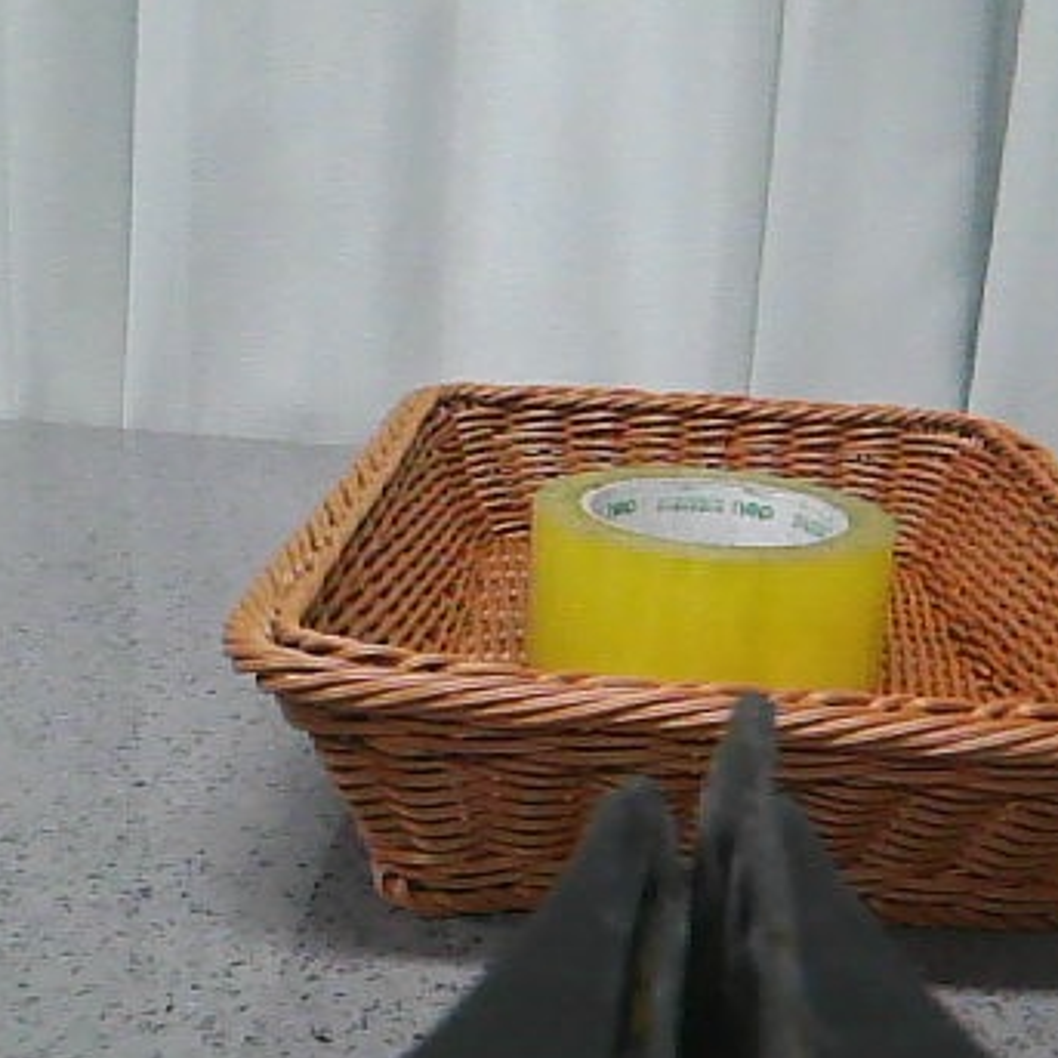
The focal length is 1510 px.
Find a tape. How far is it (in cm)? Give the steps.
Position in the image: (670, 572)
Endpoints: (532, 562), (886, 589)
Size in pixels = sqrt((886 - 532)**2 + (589 - 562)**2) = 355 px
True size ~ 10.3 cm
Depth = focal length * true size / size in pixels = 1510 * 10.3 / 355 = 43.8 cm
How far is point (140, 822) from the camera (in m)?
0.372
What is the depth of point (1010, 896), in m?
0.345
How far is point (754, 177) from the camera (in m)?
0.753
